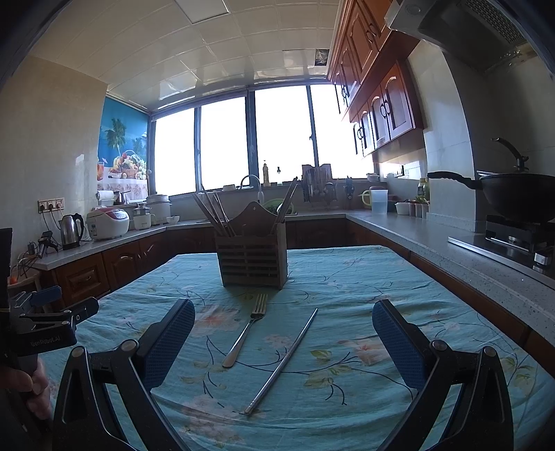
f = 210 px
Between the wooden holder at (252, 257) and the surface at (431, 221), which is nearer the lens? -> the wooden holder at (252, 257)
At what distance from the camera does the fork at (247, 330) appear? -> approximately 28.4 cm
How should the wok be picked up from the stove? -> Grip it firmly by its long handle and keep it level, taking care in case it is hot.
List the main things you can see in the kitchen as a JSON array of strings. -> ["table with floral cloth", "utensil holder", "fork", "thin stick", "wok", "stove", "kettle", "rice cooker", "cabinets", "windows", "range hood", "wall picture"]
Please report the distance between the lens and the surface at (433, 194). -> approximately 83.0 cm
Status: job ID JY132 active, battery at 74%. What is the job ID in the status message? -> JY132
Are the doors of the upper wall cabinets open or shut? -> The upper cabinet doors are shut.
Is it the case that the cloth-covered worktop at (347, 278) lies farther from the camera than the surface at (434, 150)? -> no
